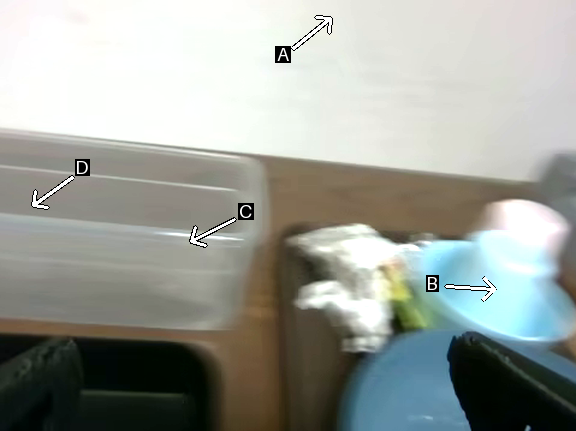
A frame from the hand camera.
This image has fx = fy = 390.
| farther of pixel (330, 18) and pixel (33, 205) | Pixel (330, 18). |
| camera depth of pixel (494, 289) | 30.1 centimetres. |
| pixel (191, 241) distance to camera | 24.3 centimetres. |
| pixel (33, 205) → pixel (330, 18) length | 42.6 centimetres. |
